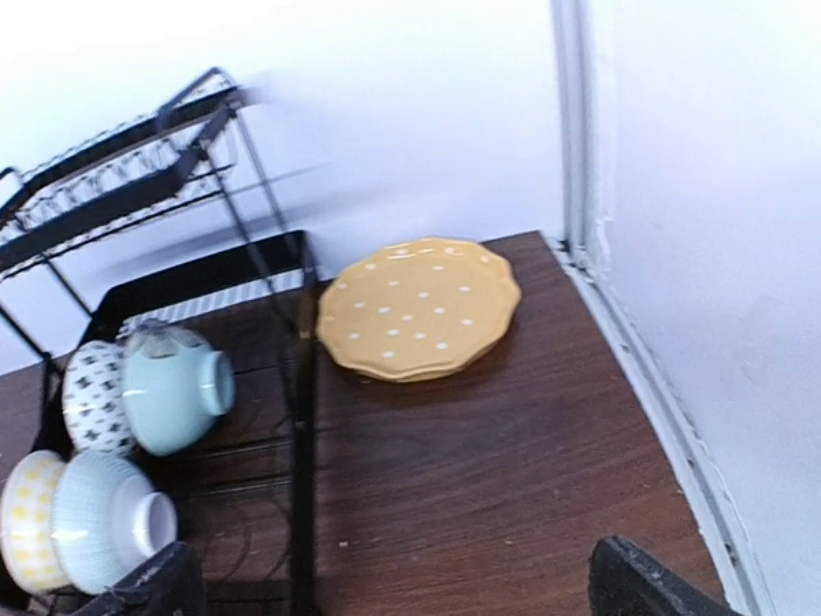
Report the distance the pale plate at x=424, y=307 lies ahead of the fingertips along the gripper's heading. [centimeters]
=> roughly 35.1 centimetres
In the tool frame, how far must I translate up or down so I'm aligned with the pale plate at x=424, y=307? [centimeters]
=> 7.3 centimetres down
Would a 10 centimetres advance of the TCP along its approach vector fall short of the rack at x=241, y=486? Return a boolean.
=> true
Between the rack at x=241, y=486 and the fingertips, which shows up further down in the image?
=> the fingertips
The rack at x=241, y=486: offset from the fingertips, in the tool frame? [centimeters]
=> 12.1 centimetres left, 17.0 centimetres down, 20.4 centimetres forward
